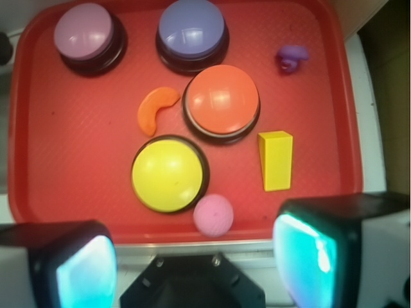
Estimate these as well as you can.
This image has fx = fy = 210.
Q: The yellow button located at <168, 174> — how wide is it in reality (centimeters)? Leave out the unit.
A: 7.9
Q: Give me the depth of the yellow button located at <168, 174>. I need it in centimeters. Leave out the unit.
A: 20.7
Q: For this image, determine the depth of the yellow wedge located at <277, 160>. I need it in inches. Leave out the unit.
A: 9.1
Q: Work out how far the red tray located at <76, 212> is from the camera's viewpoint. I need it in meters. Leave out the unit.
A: 0.250
